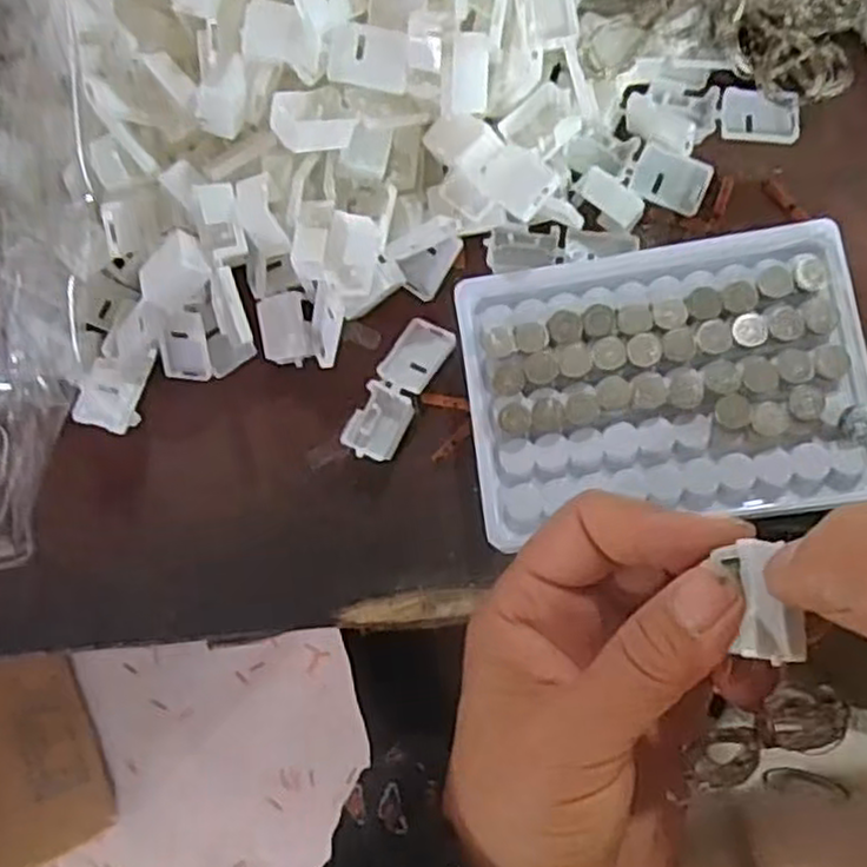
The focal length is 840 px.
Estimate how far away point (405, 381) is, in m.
0.31
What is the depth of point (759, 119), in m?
0.30
